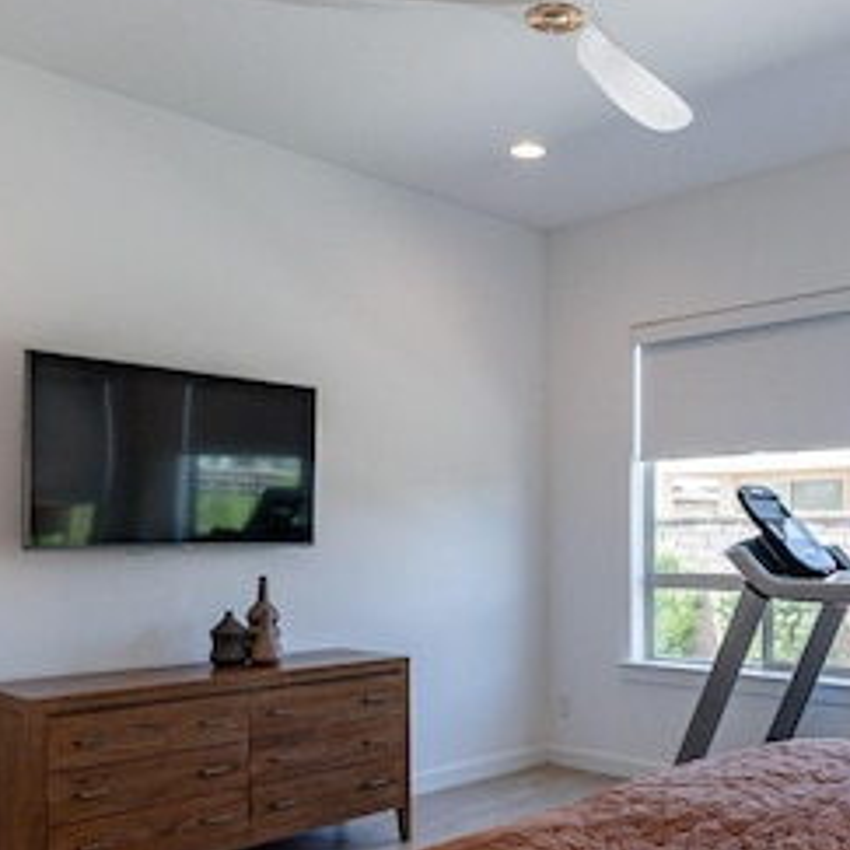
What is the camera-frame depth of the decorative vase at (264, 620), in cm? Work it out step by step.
Edge pixels: (259, 576), (267, 666)
Actual span parallel to the image plane ≈ 33.6 cm
Apparent span = √((267 − 259)² + (666 − 576)²) = 90 px
Focal length ≈ 1020 px
Distance from the camera = focal length × actual span ÷ apparent span = 1020 × 33.6 ÷ 90 = 380.8 cm
